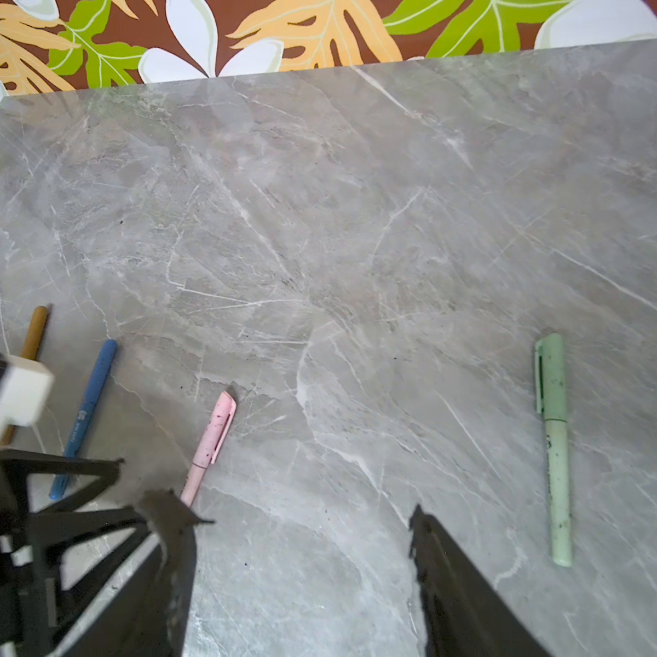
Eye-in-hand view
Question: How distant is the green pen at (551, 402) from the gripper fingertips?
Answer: 229mm

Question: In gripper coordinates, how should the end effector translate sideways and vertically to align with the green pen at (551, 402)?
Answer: right 171mm, down 67mm

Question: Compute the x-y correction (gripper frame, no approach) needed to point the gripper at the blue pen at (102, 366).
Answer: left 189mm, down 105mm

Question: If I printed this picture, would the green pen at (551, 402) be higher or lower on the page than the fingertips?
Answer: higher

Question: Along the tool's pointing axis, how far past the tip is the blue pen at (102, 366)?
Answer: 244mm

